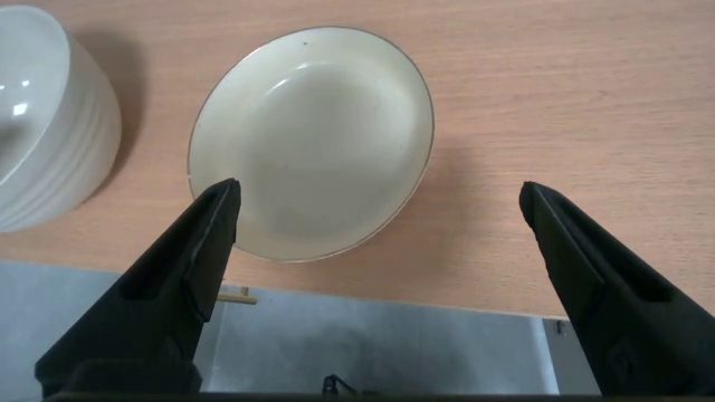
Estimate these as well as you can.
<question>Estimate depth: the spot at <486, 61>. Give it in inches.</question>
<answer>8.5 in</answer>
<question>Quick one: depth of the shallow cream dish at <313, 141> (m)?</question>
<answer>0.220 m</answer>
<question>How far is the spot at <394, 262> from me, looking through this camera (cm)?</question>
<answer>18.6 cm</answer>
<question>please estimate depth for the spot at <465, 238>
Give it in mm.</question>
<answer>182 mm</answer>
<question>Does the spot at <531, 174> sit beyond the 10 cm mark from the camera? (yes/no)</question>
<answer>Yes</answer>
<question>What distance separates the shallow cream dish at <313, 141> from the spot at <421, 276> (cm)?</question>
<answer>10.1 cm</answer>
